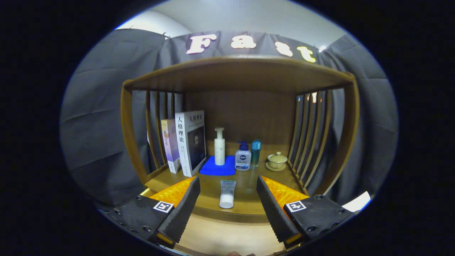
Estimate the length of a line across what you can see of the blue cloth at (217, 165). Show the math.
True size ~ 12.4 cm
Opposite edges: (203, 165), (234, 165)
Size in pixels = 234 - 203 = 31 px
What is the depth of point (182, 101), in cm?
50.8
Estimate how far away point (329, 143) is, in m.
0.68
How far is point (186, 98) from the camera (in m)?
0.53
